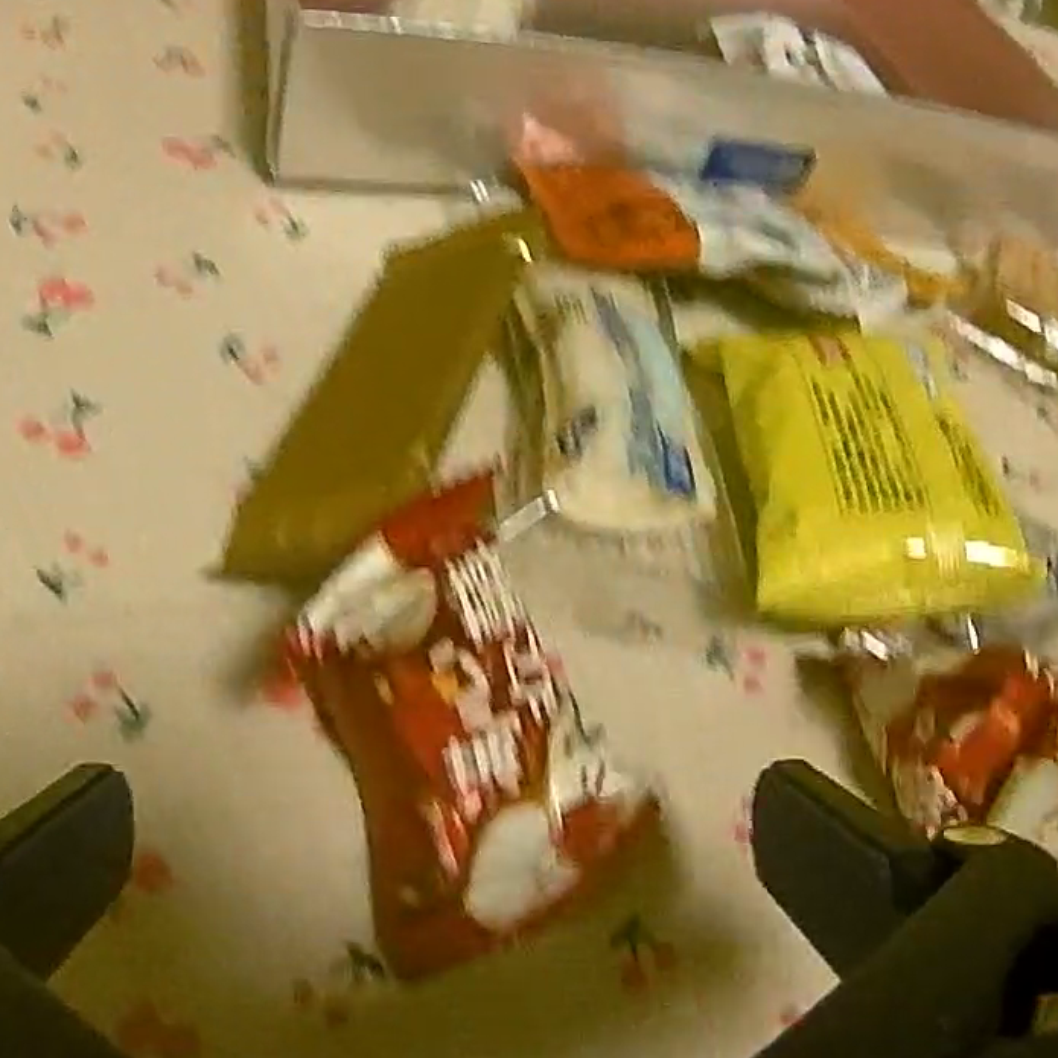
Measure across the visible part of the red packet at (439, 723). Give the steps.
Actual span: about 6.1 cm
Edges: (350, 556), (543, 919)
Span in the image = sqrt((543 - 350)^2 + (919 - 556)^2) = 411 px
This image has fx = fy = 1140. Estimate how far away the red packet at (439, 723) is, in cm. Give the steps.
Distance from the camera = focal length * actual span / span in the image = 1140 * 6.1 / 411 = 16.9 cm
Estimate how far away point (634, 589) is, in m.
0.212
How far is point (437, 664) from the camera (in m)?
0.163
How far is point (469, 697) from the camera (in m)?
0.161
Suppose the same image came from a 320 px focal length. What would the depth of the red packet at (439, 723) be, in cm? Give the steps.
Distance from the camera = focal length * actual span / span in the image = 320 * 6.1 / 411 = 4.7 cm
